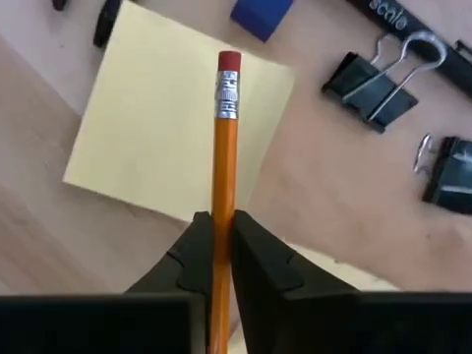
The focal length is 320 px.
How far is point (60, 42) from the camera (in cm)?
13.0
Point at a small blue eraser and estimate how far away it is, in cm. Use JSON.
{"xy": [263, 23], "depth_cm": 13.1}
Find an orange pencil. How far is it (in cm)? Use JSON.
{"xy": [228, 88], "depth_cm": 9.4}
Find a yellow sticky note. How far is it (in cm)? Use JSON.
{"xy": [141, 158], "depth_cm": 13.5}
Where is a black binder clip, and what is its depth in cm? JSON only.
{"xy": [361, 87], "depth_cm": 13.4}
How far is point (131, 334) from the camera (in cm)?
3.6
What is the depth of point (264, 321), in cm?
7.1
